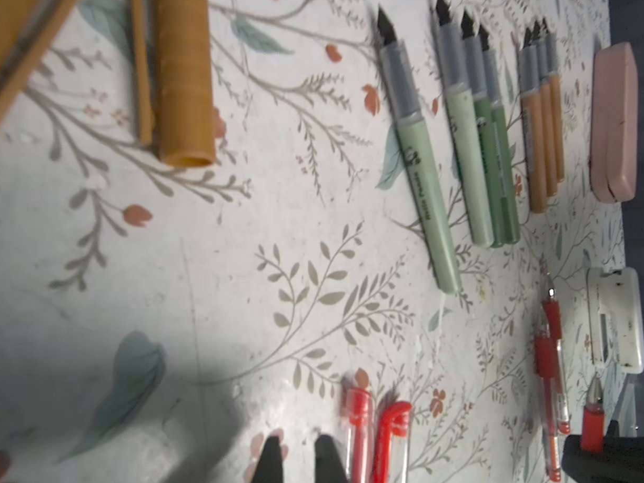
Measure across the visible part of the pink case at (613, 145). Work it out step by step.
Real size: about 16.9 cm
Endpoints: (612, 202), (615, 44)
Apparent size = sqrt((615 - 612)^2 + (202 - 44)^2) = 158 px
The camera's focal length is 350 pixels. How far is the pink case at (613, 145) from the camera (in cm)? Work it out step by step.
Distance = focal length * real size / apparent size = 350 * 16.9 / 158 = 37.4 cm
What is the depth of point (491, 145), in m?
0.197
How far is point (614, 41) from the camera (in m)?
0.519
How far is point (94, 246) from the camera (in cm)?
7.8
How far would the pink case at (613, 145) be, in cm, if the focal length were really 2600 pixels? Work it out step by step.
Distance = focal length * real size / apparent size = 2600 * 16.9 / 158 = 278.1 cm
